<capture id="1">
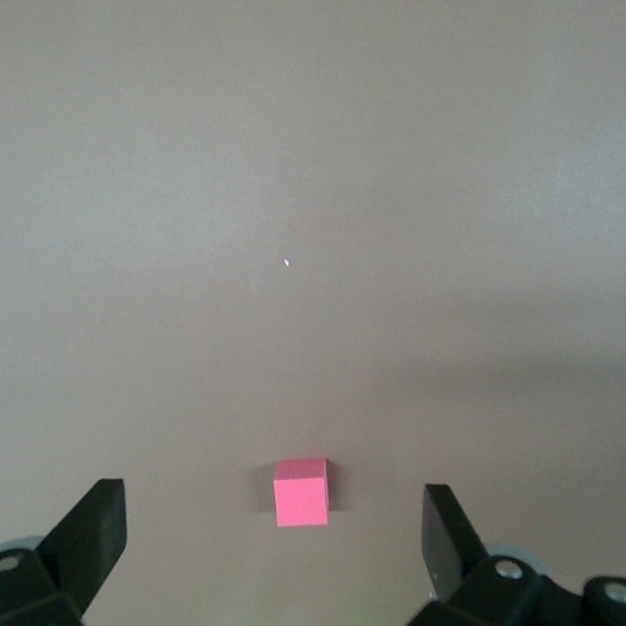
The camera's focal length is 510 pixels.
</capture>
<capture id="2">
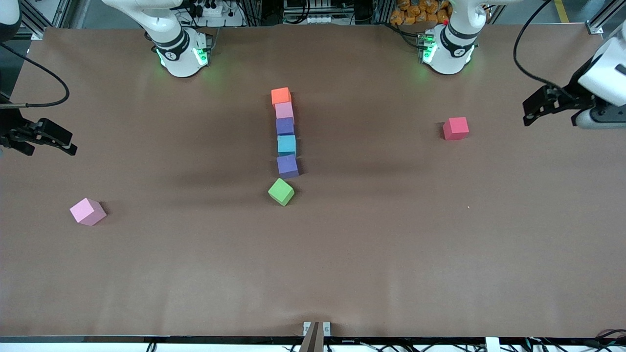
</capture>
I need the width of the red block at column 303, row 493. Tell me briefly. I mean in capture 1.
Around 6.4 centimeters across.
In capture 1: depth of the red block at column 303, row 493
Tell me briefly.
It's about 60.0 centimeters away.
